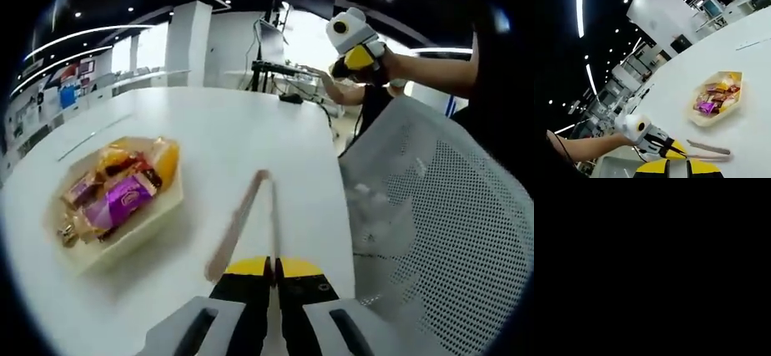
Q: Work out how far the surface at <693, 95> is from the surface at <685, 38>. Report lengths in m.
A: 2.70 metres.
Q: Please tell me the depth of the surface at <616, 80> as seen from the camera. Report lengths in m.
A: 5.67 metres.
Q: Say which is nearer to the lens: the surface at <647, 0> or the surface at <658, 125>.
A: The surface at <658, 125>.
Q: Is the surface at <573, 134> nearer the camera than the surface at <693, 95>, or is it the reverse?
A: The surface at <693, 95>.
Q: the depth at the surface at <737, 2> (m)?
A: 1.62 metres.
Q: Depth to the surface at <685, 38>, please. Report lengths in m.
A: 2.76 metres.
